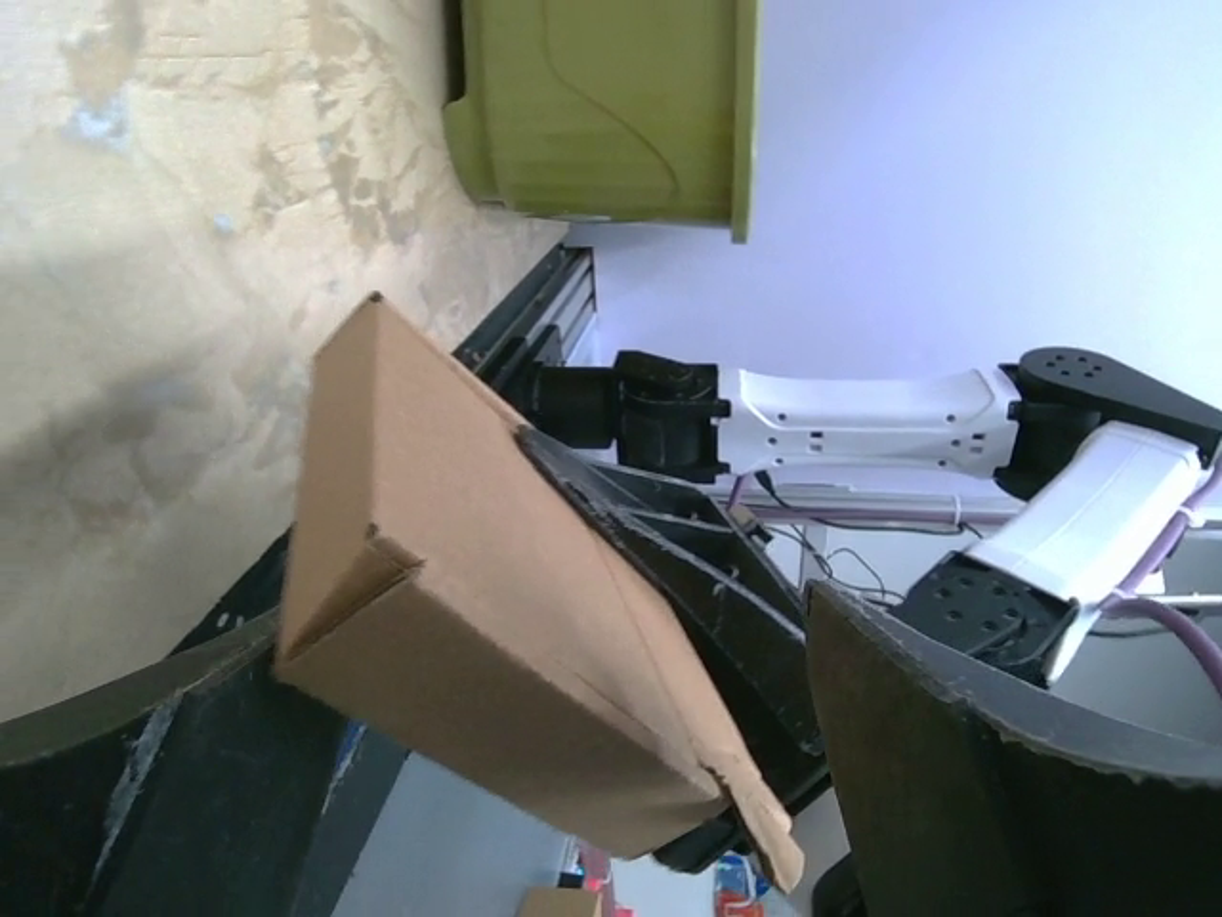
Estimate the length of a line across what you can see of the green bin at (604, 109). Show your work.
Physical size ≈ 16.7 cm
Opposite edges: (445, 111), (753, 121)
Size in pixels = √((753 - 445)² + (121 - 111)²) = 308 px
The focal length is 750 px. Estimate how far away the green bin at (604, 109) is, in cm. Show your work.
Depth = focal length × physical size / size in pixels = 750 × 16.7 / 308 = 40.7 cm
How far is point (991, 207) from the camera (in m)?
0.73
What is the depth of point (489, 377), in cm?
49.7
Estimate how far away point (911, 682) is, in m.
0.09
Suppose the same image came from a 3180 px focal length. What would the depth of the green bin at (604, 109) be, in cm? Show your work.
Depth = focal length × physical size / size in pixels = 3180 × 16.7 / 308 = 172.4 cm
